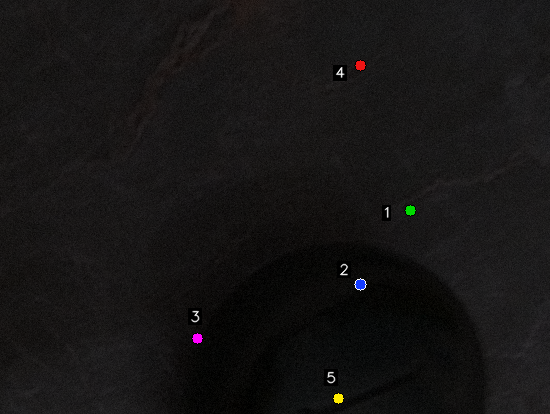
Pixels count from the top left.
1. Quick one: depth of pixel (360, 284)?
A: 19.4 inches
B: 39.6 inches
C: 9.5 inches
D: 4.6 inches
D
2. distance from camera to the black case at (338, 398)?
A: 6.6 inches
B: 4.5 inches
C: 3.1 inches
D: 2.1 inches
B
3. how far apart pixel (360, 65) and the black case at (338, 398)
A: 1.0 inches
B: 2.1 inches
B
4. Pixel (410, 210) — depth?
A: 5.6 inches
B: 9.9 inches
A
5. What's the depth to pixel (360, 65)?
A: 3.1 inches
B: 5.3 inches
B
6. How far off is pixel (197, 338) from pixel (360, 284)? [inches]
1.1 inches
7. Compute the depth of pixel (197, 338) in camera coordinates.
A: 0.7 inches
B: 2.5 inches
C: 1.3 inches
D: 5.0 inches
D
